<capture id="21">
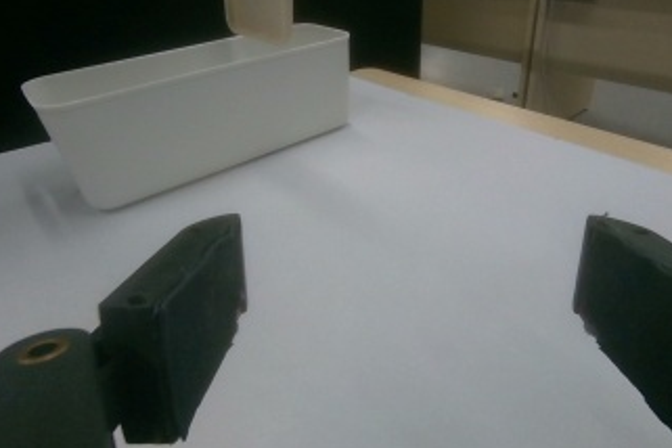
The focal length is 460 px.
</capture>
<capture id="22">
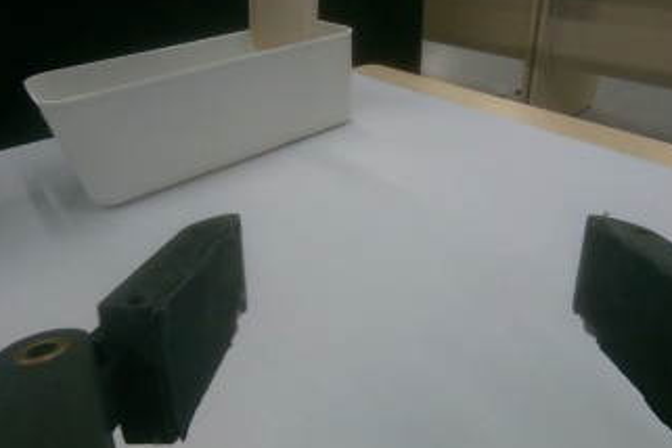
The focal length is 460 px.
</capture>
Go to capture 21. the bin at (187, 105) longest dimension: 25.6 cm.
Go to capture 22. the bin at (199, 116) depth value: 37.7 cm.
